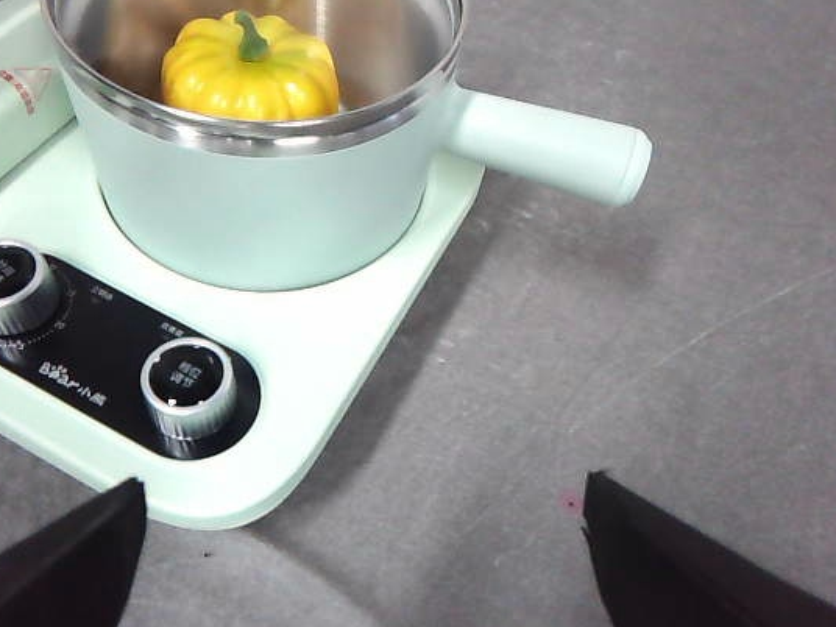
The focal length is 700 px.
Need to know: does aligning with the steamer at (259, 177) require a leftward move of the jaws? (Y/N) Y.
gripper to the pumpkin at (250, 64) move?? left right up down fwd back 2 in left; 3 in up; 9 in forward.
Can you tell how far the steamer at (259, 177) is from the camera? About 10 in.
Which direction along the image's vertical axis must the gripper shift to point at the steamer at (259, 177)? Up.
